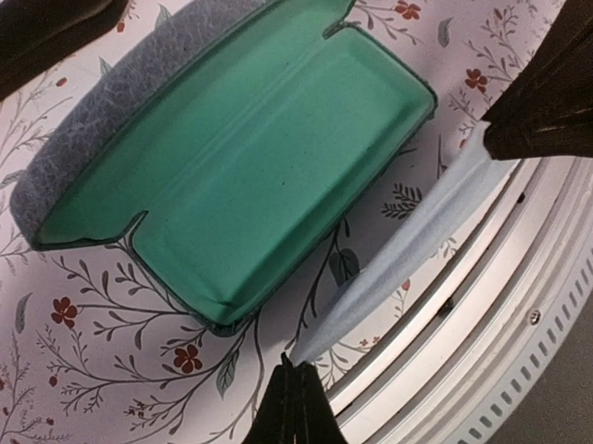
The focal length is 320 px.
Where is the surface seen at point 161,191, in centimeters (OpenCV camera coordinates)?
(-6.2, -1.2, 13.9)

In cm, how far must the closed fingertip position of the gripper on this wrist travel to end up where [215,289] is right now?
6.7

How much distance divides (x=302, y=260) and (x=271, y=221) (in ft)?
0.079

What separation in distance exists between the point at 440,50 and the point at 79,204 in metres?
0.205

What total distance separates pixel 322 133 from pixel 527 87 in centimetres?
9.8

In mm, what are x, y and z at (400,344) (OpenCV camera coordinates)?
(58, 69, 156)

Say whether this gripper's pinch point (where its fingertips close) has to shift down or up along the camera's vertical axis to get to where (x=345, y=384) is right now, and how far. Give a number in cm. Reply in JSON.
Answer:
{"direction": "down", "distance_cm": 3.8}

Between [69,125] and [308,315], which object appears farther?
[308,315]

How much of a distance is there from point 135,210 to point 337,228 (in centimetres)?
9.5

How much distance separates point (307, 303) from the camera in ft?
0.501

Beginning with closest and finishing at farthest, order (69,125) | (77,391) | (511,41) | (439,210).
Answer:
1. (69,125)
2. (439,210)
3. (77,391)
4. (511,41)

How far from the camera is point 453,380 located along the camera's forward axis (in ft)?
0.516

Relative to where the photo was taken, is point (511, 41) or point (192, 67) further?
point (511, 41)

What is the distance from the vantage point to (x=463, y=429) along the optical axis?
155 millimetres

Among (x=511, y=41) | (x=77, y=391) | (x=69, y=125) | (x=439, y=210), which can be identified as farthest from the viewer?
(x=511, y=41)

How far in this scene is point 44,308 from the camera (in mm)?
139

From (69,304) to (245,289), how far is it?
102mm

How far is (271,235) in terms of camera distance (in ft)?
0.493

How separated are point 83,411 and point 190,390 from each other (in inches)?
3.06

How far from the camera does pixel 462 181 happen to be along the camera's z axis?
0.388ft

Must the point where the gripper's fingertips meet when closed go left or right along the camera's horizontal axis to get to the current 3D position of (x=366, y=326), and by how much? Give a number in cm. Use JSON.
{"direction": "right", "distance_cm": 3.7}

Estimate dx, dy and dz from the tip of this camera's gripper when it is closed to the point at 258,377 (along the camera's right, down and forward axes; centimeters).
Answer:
(-1.8, 3.1, 5.5)

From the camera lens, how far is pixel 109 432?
0.456 ft

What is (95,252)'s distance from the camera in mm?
144

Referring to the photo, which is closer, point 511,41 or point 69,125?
point 69,125

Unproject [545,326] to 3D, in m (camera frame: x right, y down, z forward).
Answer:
(0.175, 0.076, 0.163)

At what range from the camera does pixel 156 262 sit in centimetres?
13.5
